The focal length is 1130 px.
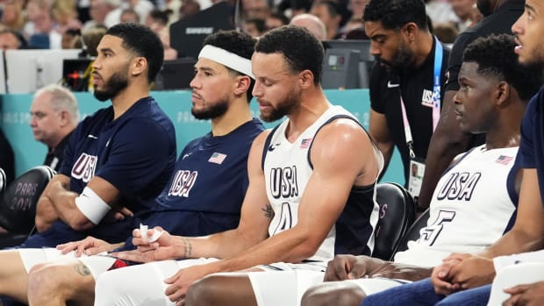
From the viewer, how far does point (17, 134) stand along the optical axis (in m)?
9.99

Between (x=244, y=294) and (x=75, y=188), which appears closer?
(x=244, y=294)

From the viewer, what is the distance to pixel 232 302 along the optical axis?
14.7 ft

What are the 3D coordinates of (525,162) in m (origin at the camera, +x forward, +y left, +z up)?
(4.09, -0.92, -0.03)

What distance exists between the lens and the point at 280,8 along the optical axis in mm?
13750

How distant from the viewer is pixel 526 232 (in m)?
4.05

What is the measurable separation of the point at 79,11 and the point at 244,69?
428 inches

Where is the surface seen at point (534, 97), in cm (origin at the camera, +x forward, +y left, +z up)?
(401, -93, 20)

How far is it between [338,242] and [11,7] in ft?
38.9

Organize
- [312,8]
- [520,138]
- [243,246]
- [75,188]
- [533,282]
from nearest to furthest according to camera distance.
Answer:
[533,282] < [520,138] < [243,246] < [75,188] < [312,8]

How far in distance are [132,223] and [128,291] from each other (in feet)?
4.18

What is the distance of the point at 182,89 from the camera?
29.4 ft

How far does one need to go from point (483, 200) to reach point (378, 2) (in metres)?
1.92

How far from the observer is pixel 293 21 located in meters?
9.77

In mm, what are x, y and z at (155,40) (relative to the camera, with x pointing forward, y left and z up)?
(6594, 678, 655)

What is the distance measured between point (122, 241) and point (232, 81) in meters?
1.15

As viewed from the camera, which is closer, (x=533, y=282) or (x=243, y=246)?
(x=533, y=282)

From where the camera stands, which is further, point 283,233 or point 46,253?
point 46,253

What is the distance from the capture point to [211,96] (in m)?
5.84

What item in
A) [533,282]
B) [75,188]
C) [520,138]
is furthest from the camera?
[75,188]

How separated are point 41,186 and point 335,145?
111 inches

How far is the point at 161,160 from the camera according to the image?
619 cm

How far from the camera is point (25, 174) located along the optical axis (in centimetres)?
720
